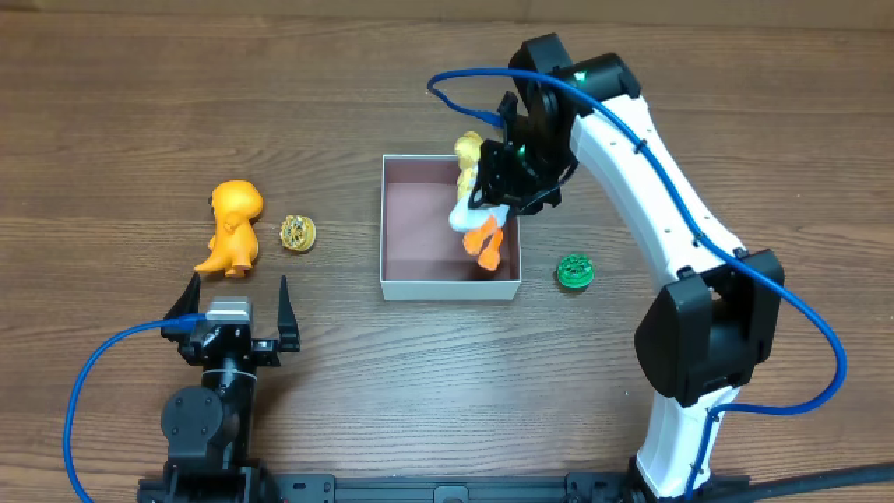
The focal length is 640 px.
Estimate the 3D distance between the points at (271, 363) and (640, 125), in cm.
47.7
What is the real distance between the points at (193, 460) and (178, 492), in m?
0.078
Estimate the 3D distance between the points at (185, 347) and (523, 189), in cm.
40.6
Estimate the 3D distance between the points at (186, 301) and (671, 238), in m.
0.516
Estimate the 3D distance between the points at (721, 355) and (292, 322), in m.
0.437
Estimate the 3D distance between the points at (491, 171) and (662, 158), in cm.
22.3
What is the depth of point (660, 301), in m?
0.491
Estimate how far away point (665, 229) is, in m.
0.503
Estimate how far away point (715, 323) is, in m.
0.522
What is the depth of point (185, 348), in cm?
67.8
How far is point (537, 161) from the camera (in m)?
0.684
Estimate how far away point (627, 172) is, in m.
0.532
